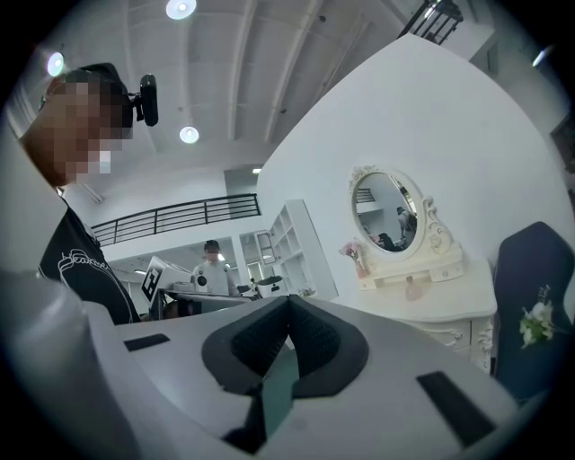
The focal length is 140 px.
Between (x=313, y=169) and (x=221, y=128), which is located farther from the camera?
(x=221, y=128)

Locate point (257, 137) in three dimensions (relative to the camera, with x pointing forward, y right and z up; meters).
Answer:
(4.537, -1.168, 3.503)

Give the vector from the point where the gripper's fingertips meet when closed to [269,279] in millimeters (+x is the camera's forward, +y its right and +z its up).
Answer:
(2423, -344, -924)

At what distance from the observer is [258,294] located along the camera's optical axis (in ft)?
8.222

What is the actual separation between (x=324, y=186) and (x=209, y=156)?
4.598 m

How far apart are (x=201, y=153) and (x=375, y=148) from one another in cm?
525.1

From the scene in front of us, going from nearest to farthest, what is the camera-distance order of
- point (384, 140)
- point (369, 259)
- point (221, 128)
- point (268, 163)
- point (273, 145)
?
point (384, 140) → point (369, 259) → point (268, 163) → point (221, 128) → point (273, 145)

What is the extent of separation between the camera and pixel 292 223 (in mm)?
1564

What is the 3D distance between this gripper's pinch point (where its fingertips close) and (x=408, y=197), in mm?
953

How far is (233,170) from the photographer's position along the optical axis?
433.1 centimetres

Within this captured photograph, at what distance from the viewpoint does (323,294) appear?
53.03 inches

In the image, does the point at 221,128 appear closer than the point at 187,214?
No

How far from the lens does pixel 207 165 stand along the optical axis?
3921mm

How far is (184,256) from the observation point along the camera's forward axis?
3.171m

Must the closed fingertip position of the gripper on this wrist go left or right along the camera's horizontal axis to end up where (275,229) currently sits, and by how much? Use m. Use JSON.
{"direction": "left", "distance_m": 0.195}

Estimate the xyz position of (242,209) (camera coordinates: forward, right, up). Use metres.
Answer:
(3.684, -1.292, 0.559)

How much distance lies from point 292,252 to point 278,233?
0.476 metres

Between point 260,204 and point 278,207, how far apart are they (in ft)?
3.861

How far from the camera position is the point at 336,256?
135.3 cm

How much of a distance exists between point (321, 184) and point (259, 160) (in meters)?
4.129

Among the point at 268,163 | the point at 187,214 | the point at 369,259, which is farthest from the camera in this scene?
the point at 187,214

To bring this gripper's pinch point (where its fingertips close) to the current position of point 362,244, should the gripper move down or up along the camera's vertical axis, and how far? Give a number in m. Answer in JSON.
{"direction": "down", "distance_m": 0.068}

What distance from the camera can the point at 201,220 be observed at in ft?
10.379

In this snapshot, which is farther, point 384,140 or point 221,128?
point 221,128

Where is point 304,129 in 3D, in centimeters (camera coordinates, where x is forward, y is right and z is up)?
(140.9, 19.3, 120.0)

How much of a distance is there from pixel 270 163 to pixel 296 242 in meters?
1.753

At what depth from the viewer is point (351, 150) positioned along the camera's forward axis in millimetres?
926
